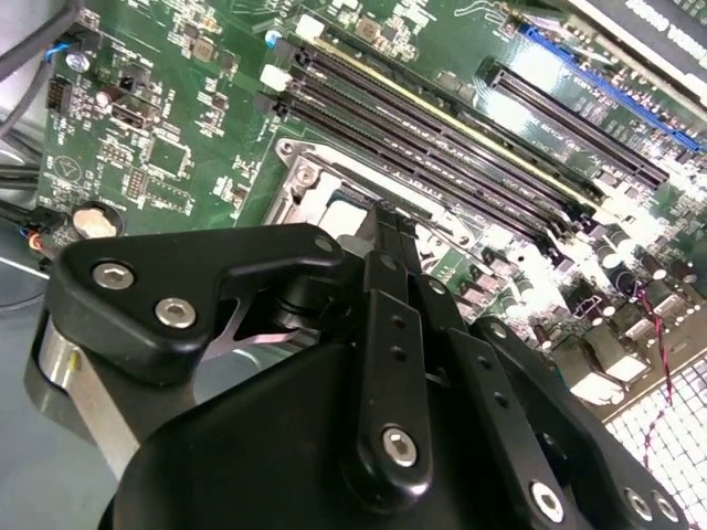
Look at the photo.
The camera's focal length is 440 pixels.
depth reading for the spot at <430, 142>: 186mm.
farther from lens, the spot at <335, 288> or the spot at <341, 361>: The spot at <335, 288>.
depth reading for the spot at <287, 158>: 191mm.
viewer distance to the spot at <552, 175>: 174mm.
the spot at <268, 464> observed depth: 60mm.
